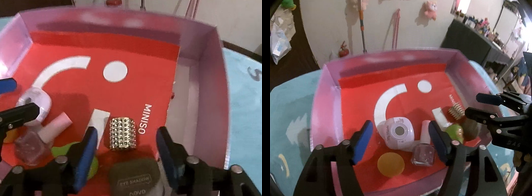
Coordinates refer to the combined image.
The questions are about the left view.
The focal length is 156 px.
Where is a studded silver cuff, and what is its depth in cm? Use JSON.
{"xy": [122, 133], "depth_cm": 13.9}
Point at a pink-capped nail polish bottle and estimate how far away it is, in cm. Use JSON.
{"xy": [37, 141], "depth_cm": 14.2}
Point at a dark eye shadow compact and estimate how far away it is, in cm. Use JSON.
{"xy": [135, 183], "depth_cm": 11.9}
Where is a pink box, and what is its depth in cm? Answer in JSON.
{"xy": [214, 93], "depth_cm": 13.2}
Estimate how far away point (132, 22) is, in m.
0.180
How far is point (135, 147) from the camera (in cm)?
14.0
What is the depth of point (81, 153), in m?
0.085
